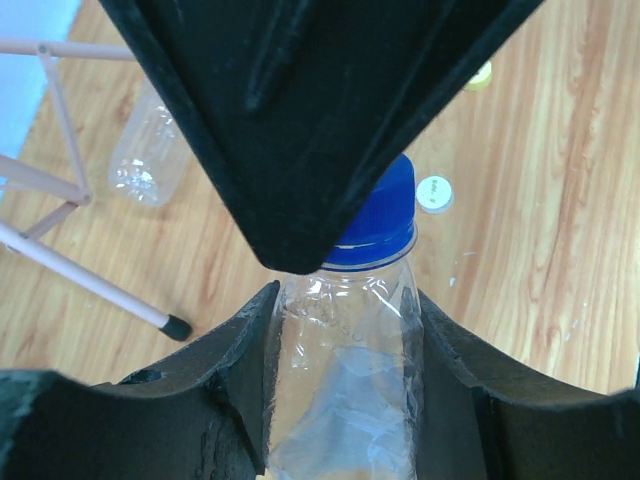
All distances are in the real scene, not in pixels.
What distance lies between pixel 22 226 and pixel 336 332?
1.878 feet

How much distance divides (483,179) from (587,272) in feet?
0.353

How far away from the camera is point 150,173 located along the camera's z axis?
41.0 centimetres

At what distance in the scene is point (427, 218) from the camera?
363mm

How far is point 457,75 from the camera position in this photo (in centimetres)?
5.9

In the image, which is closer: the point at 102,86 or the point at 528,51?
the point at 528,51

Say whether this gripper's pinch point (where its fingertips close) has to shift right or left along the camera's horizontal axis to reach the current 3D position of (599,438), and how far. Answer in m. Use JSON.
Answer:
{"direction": "right", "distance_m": 0.019}

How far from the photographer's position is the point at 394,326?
0.371 feet

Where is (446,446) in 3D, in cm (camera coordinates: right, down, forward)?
(2.5, 4.1, 8.4)

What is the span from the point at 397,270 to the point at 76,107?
1.925ft

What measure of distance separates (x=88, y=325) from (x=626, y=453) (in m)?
0.516

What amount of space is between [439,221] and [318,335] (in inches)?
10.65

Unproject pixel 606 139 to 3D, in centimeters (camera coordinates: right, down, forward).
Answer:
(22.6, -8.0, 32.6)

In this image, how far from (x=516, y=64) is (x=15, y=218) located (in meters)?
0.594

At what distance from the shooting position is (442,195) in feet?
1.155

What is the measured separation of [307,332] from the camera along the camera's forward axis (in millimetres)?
113

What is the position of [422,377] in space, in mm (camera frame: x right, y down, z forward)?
(26, 35, 108)

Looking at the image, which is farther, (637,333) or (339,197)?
(637,333)

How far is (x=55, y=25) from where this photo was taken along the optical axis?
2.016ft

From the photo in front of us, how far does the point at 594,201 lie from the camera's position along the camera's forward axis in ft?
1.045

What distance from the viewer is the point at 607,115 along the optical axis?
0.330 meters

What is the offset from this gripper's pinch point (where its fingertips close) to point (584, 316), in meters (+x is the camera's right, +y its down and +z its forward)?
(0.186, 0.037, 0.154)

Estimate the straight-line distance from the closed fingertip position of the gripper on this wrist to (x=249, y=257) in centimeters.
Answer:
27.8

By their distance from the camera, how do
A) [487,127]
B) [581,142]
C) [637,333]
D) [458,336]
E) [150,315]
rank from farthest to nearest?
[150,315] → [487,127] → [581,142] → [637,333] → [458,336]

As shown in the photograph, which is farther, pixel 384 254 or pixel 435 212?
pixel 435 212

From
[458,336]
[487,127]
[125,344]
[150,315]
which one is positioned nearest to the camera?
[458,336]

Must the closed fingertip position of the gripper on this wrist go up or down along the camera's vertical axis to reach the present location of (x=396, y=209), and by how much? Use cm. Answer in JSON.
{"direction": "up", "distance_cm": 2.6}
